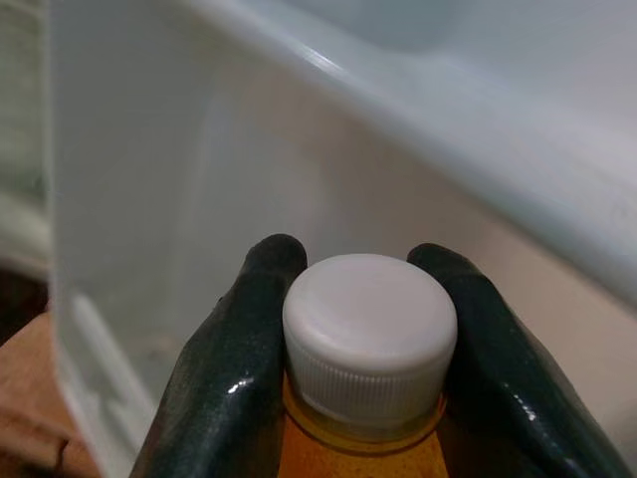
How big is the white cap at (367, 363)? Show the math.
Physical size ≈ 2.9 cm
Edge pixels: (365, 429), (372, 255)
Size in the image = √((372 − 365)² + (429 − 255)²) = 174 px
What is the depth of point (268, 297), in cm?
6.8
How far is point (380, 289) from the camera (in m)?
0.067
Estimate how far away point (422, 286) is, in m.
0.068
